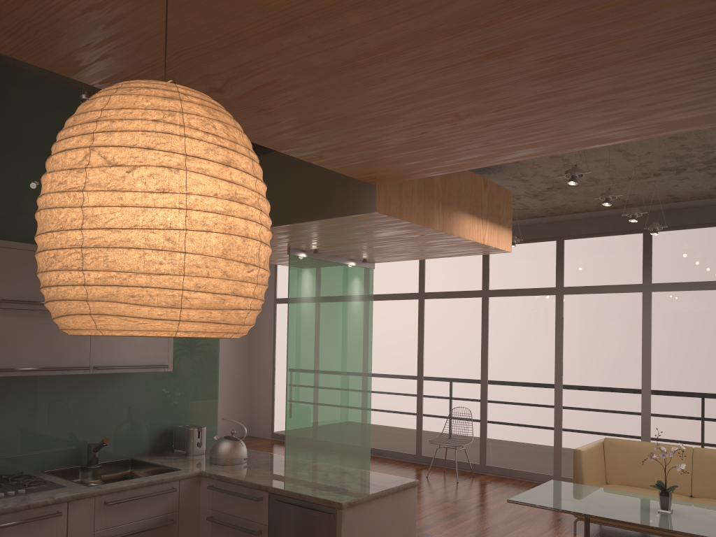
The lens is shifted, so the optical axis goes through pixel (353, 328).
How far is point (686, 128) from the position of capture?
2.91 m

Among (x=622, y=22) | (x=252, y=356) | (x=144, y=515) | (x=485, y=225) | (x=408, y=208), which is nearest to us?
(x=622, y=22)

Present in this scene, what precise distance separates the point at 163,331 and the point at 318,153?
261 cm

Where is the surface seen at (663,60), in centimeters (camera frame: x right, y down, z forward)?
(112, -97, 222)

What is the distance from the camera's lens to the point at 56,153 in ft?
3.28

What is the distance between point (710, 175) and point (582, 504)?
3463 mm

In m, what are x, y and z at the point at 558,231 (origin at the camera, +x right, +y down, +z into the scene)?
(2.58, -1.22, 7.76)

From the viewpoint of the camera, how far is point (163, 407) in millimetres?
4629

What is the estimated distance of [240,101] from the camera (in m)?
2.68

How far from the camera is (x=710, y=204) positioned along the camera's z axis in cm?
677

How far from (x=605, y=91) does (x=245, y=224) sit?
80.7 inches

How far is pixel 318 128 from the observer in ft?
9.85

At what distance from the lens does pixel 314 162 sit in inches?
141

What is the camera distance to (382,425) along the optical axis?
371 inches

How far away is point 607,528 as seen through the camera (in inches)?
235

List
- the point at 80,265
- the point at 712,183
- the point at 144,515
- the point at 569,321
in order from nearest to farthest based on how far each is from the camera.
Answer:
the point at 80,265 → the point at 144,515 → the point at 712,183 → the point at 569,321

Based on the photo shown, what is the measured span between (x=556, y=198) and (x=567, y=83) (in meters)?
4.73

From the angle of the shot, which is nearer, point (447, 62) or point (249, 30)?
point (249, 30)

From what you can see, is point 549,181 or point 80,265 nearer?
point 80,265

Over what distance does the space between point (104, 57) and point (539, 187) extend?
5.06 metres

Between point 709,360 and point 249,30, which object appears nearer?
point 249,30

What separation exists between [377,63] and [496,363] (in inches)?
253

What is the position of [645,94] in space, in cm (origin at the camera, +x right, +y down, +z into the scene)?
(120, -96, 253)
